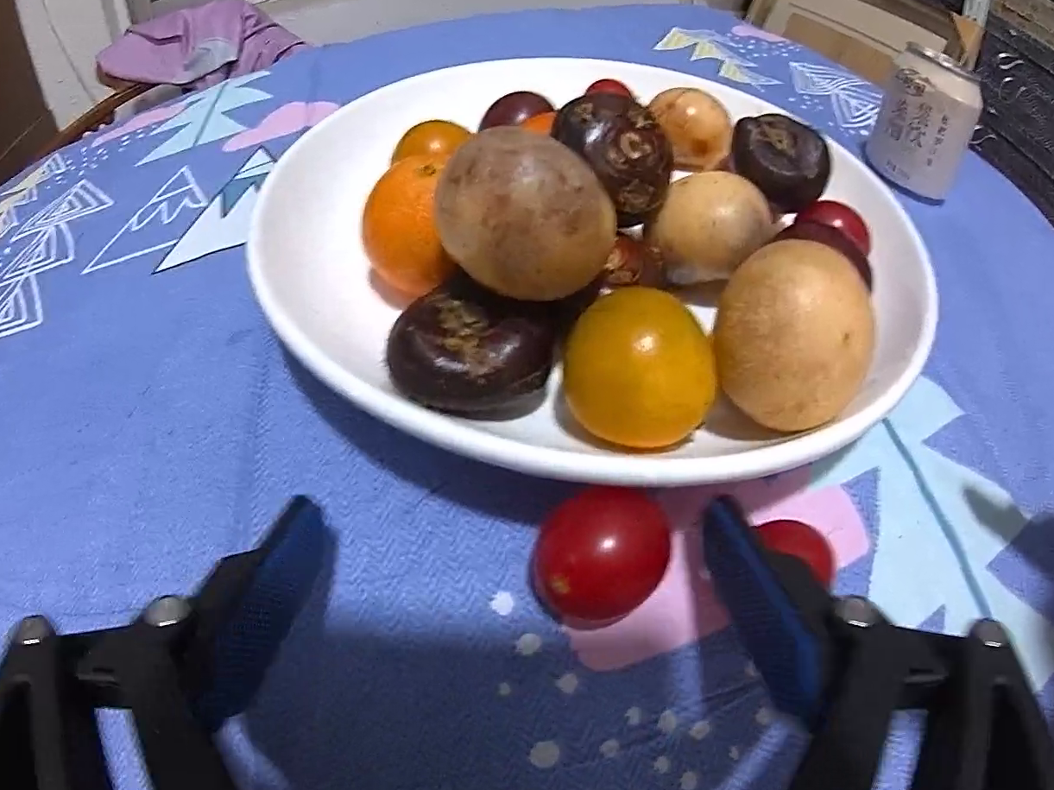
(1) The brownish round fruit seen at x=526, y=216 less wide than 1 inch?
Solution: No
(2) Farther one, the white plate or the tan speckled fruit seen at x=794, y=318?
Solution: The white plate
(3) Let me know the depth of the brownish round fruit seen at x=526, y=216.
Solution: 4.3 inches
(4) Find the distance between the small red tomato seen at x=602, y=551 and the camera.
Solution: 3.9 inches
